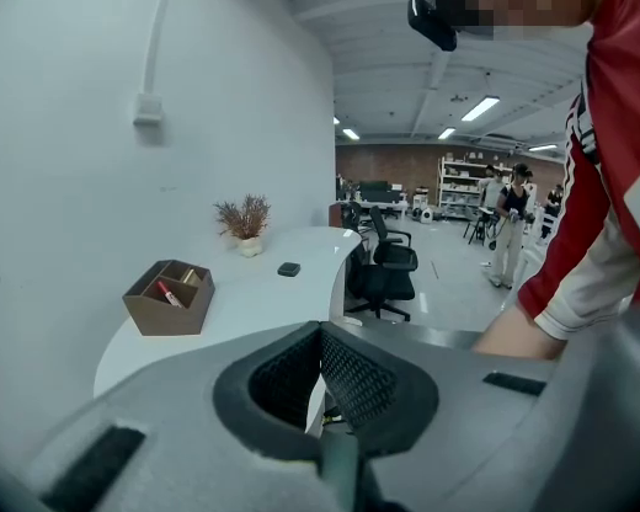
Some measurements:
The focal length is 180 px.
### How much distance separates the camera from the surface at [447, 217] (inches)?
204.0

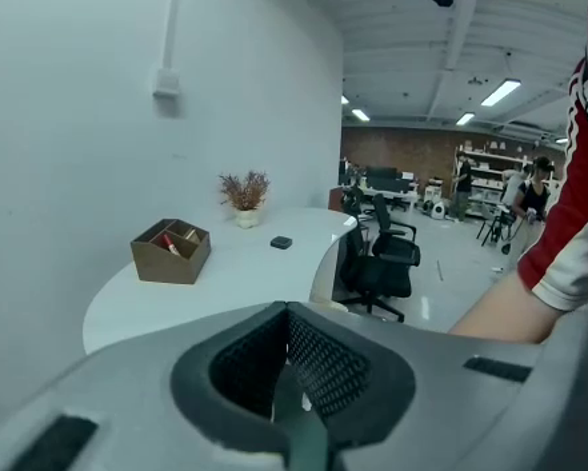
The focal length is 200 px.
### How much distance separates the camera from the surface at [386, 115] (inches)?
180.1

